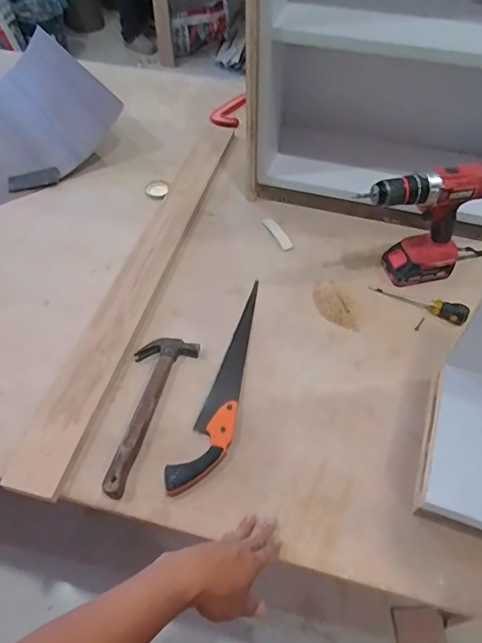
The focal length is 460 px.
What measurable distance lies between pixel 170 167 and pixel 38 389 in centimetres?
60.1

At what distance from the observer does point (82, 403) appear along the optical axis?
0.689 metres

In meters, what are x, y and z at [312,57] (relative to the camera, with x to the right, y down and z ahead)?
(0.137, -0.505, 0.884)

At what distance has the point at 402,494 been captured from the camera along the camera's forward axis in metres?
0.623

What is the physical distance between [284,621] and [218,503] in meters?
0.775

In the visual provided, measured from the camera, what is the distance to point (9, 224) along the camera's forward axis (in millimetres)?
988

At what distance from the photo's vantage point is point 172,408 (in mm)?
717

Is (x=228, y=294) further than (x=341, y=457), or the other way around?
(x=228, y=294)

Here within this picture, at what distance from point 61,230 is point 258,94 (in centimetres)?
49.5

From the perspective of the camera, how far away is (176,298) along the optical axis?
0.838 meters

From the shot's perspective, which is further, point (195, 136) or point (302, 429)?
point (195, 136)

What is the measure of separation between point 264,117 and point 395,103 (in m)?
0.305

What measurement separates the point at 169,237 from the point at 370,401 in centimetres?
49.2

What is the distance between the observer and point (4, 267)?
0.948 meters

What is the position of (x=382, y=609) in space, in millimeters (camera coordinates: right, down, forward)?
(355, 723, 1162)

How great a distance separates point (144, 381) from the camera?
2.420 feet

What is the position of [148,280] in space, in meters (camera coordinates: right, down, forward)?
(-0.170, -0.074, 0.844)

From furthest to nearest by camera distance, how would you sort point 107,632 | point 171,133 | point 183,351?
point 171,133 → point 183,351 → point 107,632

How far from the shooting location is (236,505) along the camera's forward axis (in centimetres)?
62.1

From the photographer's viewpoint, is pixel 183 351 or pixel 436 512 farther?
pixel 183 351

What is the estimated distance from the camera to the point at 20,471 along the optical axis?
632 mm

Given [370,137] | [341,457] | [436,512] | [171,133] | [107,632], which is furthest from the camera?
[171,133]

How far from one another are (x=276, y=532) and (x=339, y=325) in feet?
1.172
